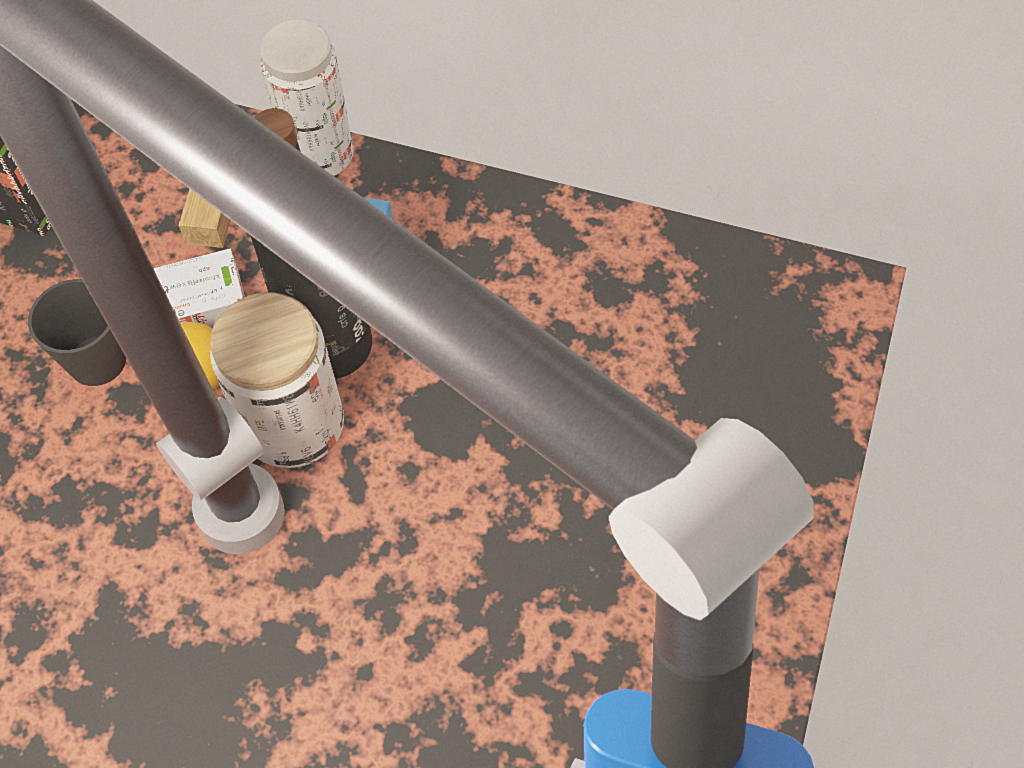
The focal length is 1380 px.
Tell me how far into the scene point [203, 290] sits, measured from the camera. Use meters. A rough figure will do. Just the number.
1.2

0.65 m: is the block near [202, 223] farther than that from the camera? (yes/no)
Yes.

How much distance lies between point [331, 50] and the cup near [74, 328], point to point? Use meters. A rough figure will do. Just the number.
0.3

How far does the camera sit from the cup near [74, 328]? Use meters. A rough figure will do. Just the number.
1.2

